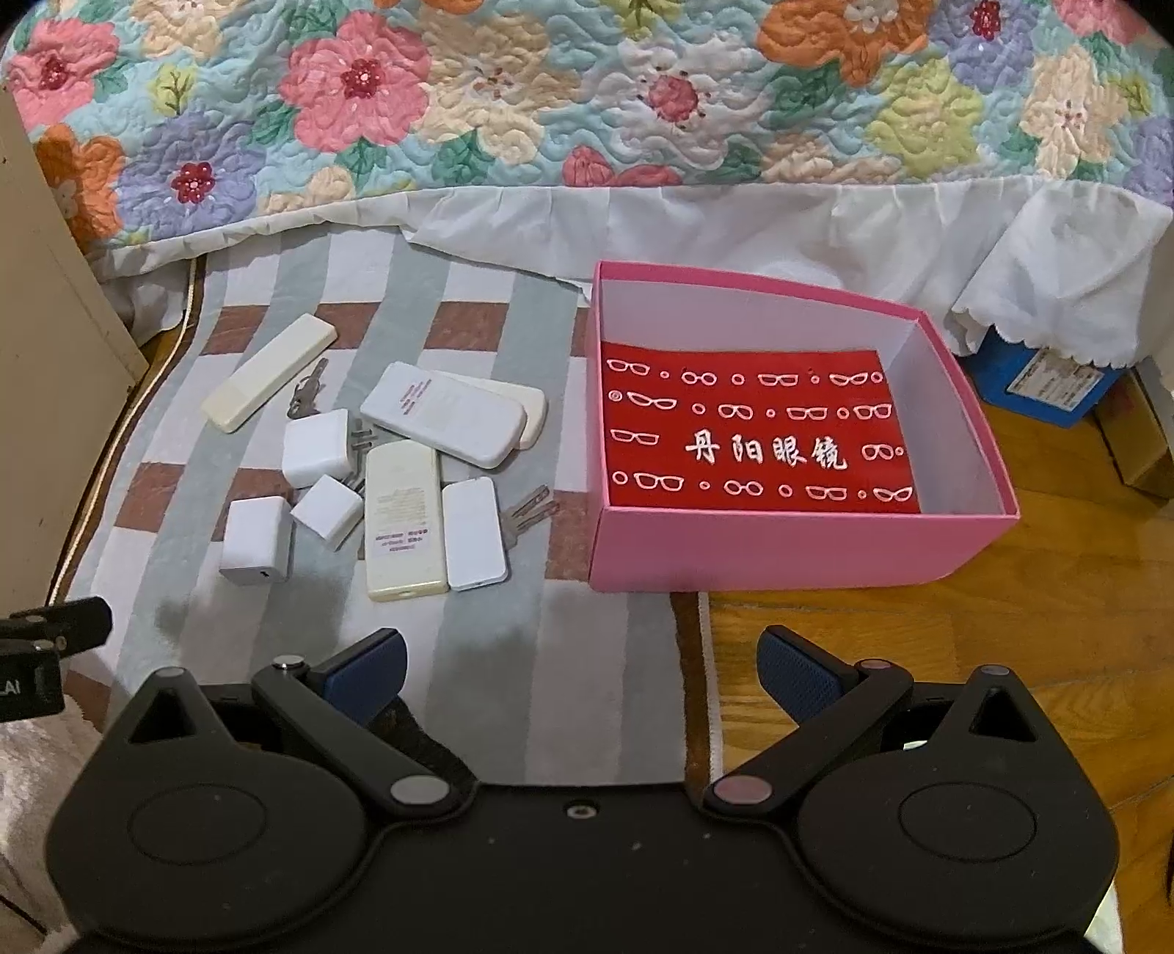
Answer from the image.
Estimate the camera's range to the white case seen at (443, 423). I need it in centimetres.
approx. 38.6 centimetres
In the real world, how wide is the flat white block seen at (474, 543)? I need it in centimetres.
approx. 3.9 centimetres
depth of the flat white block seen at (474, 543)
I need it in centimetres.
approx. 35.9 centimetres
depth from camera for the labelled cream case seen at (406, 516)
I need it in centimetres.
approx. 36.4 centimetres
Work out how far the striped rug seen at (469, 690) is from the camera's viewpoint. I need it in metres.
approx. 0.325 metres
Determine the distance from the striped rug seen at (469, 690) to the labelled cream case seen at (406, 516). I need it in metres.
approx. 0.125 metres
